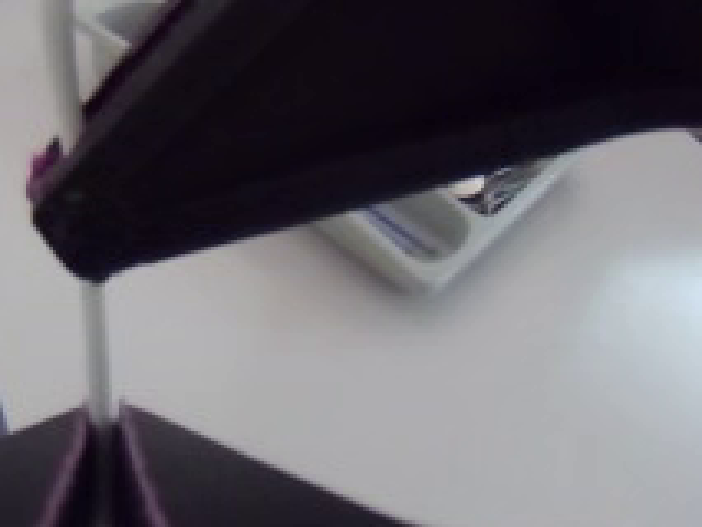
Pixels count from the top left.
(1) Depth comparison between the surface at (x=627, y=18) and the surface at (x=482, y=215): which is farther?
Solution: The surface at (x=482, y=215), by depth.
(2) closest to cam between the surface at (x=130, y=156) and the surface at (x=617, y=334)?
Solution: The surface at (x=130, y=156) is the nearer one.
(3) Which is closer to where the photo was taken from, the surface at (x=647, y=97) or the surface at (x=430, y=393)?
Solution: The nearer one is the surface at (x=647, y=97).
